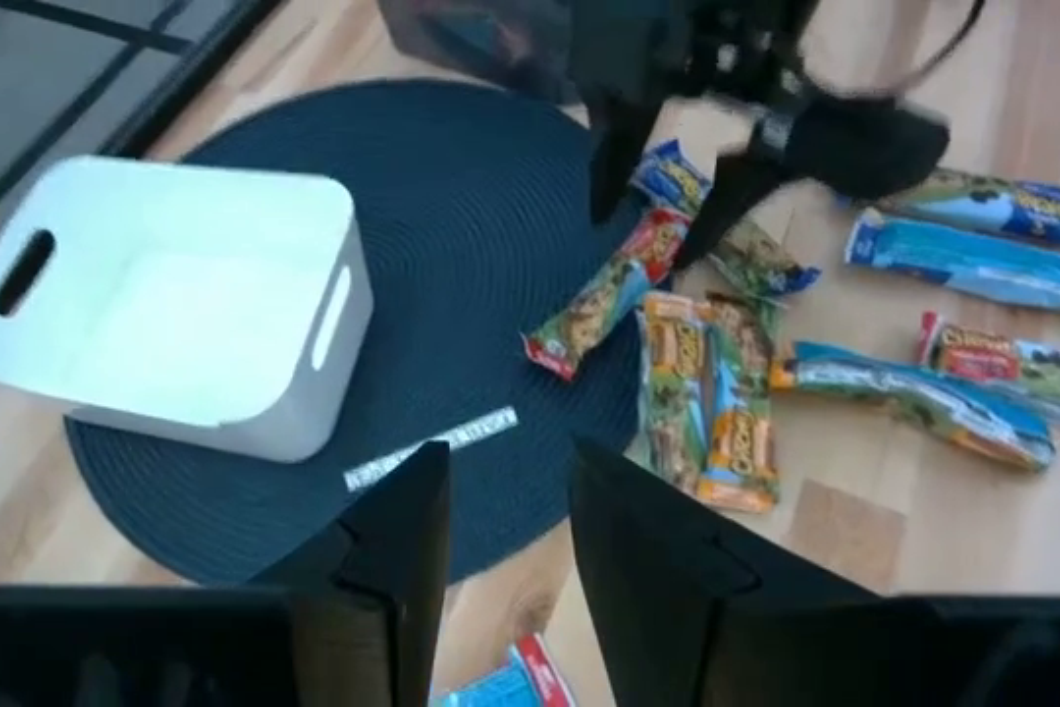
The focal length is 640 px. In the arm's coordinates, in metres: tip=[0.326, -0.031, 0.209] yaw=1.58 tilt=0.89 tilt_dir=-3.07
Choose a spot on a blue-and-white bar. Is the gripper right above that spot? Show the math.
Blue-and-white bar: at (509, 676)
Going straight down, the gripper lands at: (516, 637)
Error right in the image: about -0.004 m
Error up in the image: about -0.018 m
Image right, in the arm's axes = (cos(yaw), sin(yaw)) = (cos(1.58), sin(1.58)) = (-0.009, 1.000)
Image up, in the arm's axes = (-sin(yaw), cos(yaw)) = (-1.000, -0.009)
Move = error right * image right + error up * image up = -0.004 * (-0.009, 1.000) + (-0.018) * (-1.000, -0.009) = (0.018, -0.004) m
Target = tip + move = (0.326, -0.031) + (0.018, -0.004) = (0.344, -0.035) m
Length of the move = sqrt(0.018^2 + (-0.004)^2) = 0.018 m
Lined up (within 0.02 m)? 0.018 < 0.02, so yes
